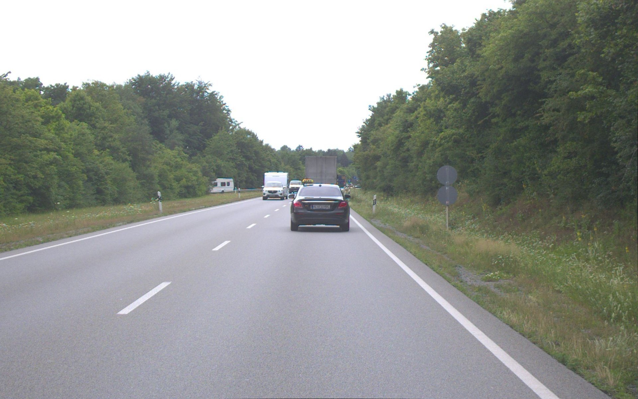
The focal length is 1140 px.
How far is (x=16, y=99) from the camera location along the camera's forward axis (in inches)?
2654

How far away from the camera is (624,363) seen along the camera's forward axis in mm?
9103

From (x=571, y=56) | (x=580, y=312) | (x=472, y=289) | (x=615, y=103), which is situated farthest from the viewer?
(x=571, y=56)

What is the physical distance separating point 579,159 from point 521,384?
22073 millimetres

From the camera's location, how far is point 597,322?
41.6 feet

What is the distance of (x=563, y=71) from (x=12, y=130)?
46655 millimetres

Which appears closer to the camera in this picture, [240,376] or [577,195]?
[240,376]

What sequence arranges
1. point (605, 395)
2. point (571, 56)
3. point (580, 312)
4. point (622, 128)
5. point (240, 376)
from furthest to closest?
point (571, 56) → point (622, 128) → point (580, 312) → point (240, 376) → point (605, 395)

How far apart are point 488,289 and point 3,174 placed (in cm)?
4169

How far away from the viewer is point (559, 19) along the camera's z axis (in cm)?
3247

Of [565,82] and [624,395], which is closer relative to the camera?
[624,395]

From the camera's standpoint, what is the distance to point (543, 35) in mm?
32855

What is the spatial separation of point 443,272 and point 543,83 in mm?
14625

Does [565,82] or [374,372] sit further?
[565,82]

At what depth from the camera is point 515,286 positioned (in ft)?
54.6

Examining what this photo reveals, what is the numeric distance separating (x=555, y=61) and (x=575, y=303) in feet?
58.7

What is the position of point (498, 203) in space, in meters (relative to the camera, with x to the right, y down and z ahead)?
(7.38, 0.31, 46.29)

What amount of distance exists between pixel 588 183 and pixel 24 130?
1854 inches

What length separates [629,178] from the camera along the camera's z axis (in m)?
27.5

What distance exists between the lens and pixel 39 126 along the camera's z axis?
233ft

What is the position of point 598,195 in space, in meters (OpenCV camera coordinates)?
(7.89, -0.01, 31.92)

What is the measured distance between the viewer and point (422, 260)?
21913mm

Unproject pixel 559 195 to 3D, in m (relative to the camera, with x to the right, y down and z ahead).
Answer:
(7.88, 0.00, 36.96)
